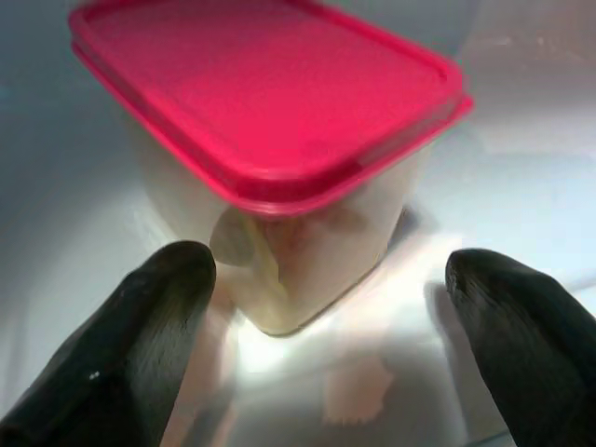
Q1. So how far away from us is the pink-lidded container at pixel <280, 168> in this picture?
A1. About 2.7 in.

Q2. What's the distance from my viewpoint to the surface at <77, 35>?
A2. About 4.1 in.

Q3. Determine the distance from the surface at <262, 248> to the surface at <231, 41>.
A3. About 2.4 in.

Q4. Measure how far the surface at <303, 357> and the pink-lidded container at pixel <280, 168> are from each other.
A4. About 2.6 in.

